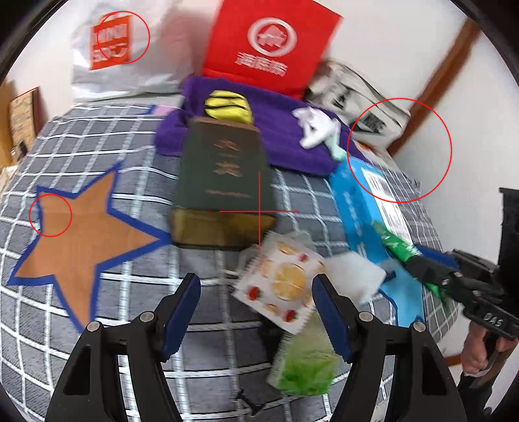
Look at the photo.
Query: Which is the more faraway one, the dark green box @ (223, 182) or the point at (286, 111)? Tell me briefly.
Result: The point at (286, 111).
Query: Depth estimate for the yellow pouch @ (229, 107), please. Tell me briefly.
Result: Close to 25.3 cm.
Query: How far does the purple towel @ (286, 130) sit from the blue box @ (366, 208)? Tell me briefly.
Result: approx 20.9 cm
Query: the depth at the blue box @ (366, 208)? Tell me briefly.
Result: Looks like 21.3 cm.
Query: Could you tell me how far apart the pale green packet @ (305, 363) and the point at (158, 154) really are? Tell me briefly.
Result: Roughly 26.0 cm.
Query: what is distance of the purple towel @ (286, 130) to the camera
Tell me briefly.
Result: 33.2 cm.
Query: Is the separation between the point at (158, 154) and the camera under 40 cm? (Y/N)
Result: Y
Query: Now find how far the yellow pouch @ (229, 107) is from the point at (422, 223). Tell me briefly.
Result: Estimated: 50.1 cm.
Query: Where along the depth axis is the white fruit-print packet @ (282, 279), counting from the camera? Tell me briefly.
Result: Looks like 14.8 cm.
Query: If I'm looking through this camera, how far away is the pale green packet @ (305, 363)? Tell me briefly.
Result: 12.5 cm or so.
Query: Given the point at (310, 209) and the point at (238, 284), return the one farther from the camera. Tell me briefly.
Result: The point at (310, 209) lies farther out.
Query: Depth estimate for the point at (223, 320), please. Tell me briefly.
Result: I'd say 14.8 cm.
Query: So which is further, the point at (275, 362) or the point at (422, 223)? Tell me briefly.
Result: The farther one is the point at (422, 223).
